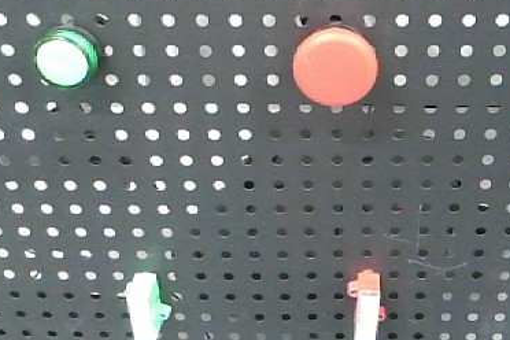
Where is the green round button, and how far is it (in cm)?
(65, 56), 31.6 cm
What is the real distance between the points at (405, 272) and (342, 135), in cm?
9.8
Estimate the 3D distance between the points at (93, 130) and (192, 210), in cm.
6.7
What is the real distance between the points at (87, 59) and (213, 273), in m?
0.147
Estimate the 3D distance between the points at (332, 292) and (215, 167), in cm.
10.6
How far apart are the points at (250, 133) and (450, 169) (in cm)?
10.6
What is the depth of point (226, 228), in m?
0.372
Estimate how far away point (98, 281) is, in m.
0.394
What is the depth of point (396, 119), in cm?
34.3
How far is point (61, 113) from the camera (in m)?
0.345
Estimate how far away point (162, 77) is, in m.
0.332
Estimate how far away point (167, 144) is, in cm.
34.8
